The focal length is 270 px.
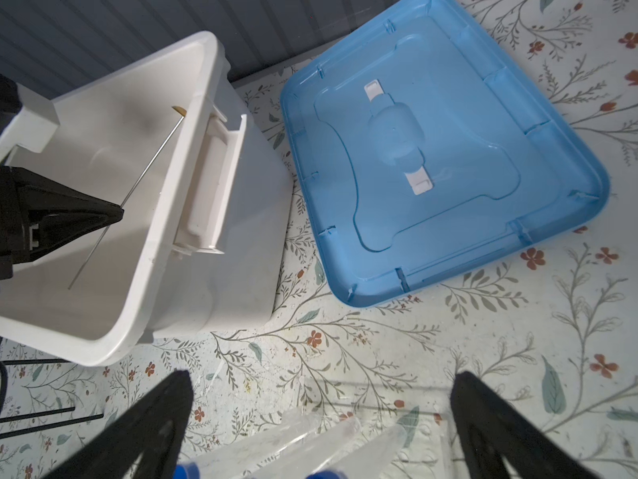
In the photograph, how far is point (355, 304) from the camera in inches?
10.41

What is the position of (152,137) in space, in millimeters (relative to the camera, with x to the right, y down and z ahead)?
(-209, -120, 337)

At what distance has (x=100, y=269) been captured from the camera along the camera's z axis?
39.5cm

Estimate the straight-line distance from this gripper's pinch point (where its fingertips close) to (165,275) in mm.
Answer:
124

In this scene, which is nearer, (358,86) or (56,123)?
(56,123)

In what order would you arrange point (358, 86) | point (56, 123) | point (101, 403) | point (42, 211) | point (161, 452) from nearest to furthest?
point (161, 452)
point (56, 123)
point (42, 211)
point (358, 86)
point (101, 403)

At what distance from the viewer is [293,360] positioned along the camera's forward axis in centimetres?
28.4

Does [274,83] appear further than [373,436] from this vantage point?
Yes

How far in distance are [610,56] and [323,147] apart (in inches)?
11.21

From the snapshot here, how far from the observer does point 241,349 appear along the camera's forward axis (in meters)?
0.315

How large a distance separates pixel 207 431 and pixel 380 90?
1.387 ft

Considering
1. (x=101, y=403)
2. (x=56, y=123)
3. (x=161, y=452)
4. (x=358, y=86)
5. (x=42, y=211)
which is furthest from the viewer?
(x=101, y=403)

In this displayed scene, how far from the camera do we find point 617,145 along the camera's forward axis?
0.717 feet

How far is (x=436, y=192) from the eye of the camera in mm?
266

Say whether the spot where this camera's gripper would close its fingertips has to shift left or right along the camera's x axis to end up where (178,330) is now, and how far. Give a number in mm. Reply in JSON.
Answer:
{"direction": "left", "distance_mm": 99}

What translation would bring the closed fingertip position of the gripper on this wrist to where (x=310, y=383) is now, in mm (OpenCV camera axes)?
(-8, 85, 174)

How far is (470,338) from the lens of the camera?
0.224 meters

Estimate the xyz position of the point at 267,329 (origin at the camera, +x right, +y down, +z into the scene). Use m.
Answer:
(-0.058, 0.095, 0.308)

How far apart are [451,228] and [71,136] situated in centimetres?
48.1

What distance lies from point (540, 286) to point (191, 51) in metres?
0.335

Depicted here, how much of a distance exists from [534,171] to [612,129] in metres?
0.067

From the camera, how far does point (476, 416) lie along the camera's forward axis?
0.274ft

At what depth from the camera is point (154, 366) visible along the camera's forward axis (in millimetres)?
362

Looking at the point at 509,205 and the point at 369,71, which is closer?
the point at 509,205

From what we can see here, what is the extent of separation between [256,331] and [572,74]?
0.403 m

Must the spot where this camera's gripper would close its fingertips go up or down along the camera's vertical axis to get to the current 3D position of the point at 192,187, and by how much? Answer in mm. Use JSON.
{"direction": "up", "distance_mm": 81}

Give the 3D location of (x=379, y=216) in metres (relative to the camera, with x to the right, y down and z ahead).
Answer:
(0.064, -0.023, 0.284)
